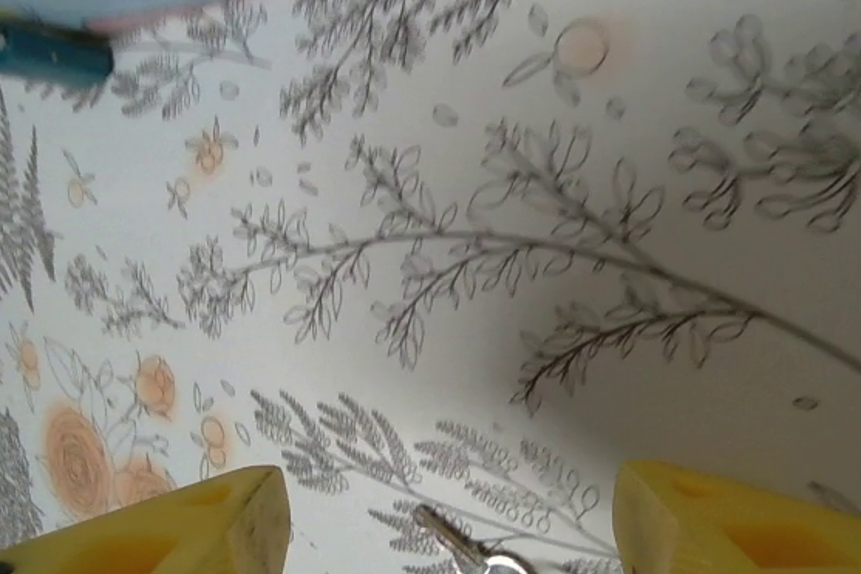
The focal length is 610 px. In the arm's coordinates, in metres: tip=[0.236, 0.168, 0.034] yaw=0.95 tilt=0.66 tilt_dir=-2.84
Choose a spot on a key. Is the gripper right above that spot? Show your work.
Key: at (478, 571)
Where the gripper would land: (515, 444)
Gap right in the picture ≈ -0.008 m
Gap up in the picture ≈ -0.028 m
Picture right, in the arm's axes = (cos(yaw), sin(yaw)) = (cos(0.95), sin(0.95)) = (0.582, 0.813)
Picture up, in the arm's axes = (-sin(yaw), cos(yaw)) = (-0.813, 0.582)
Move = gap right * picture right + gap up * picture up = -0.008 * (0.582, 0.813) + (-0.028) * (-0.813, 0.582) = (0.018, -0.023) m
Target = tip + move = (0.236, 0.168) + (0.018, -0.023) = (0.254, 0.145) m
Distance to move = sqrt(0.018^2 + (-0.023)^2) = 0.029 m
Lined up (within 0.02 m)? 0.029 >= 0.02, so no
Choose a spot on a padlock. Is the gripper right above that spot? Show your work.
Padlock: at (37, 53)
Where the gripper would land: (515, 444)
Gap right in the picture ≈ -0.122 m
Gap up in the picture ≈ 0.087 m
Picture right, in the arm's axes = (cos(yaw), sin(yaw)) = (cos(0.95), sin(0.95)) = (0.582, 0.813)
Picture up, in the arm's axes = (-sin(yaw), cos(yaw)) = (-0.813, 0.582)
Move = gap right * picture right + gap up * picture up = -0.122 * (0.582, 0.813) + 0.087 * (-0.813, 0.582) = (-0.142, -0.049) m
Target = tip + move = (0.236, 0.168) + (-0.142, -0.049) = (0.094, 0.119) m
Distance to move = sqrt((-0.142)^2 + (-0.049)^2) = 0.150 m
Lined up (within 0.02 m)? 0.150 >= 0.02, so no
